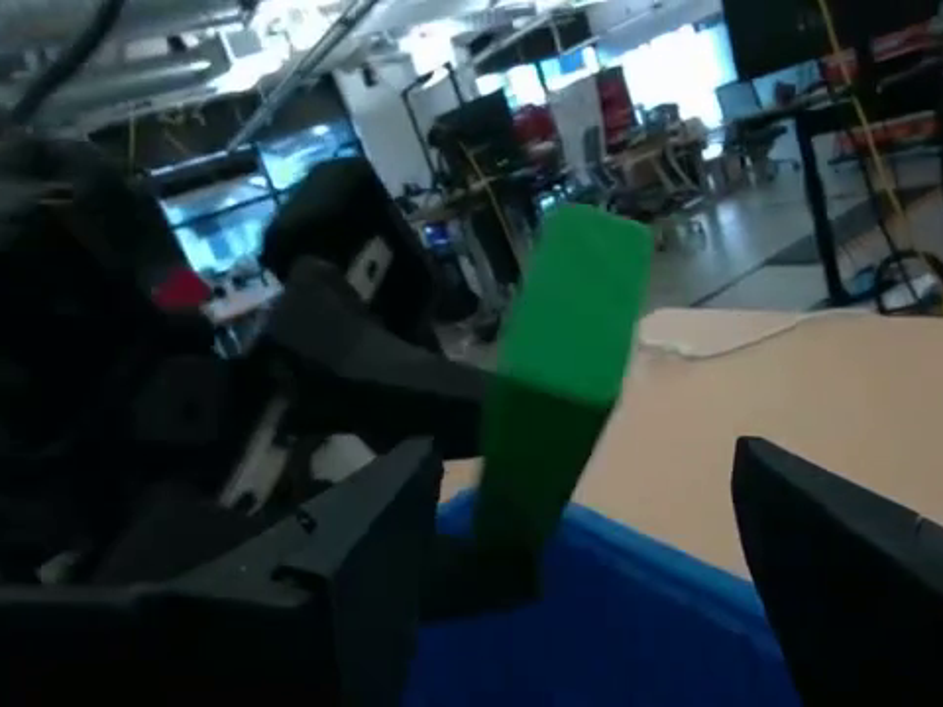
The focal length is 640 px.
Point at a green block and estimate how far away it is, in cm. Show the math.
Location: (572, 317)
Edges: (497, 366), (617, 397)
Apparent size = sqrt((617 - 497)^2 + (397 - 366)^2) = 124 px
Physical size: about 1.5 cm
Distance = focal length * physical size / apparent size = 640 * 1.5 / 124 = 7.7 cm
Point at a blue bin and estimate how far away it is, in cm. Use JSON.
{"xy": [645, 629], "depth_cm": 37.9}
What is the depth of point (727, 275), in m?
3.790
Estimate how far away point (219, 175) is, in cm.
450.7
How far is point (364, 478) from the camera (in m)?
0.085
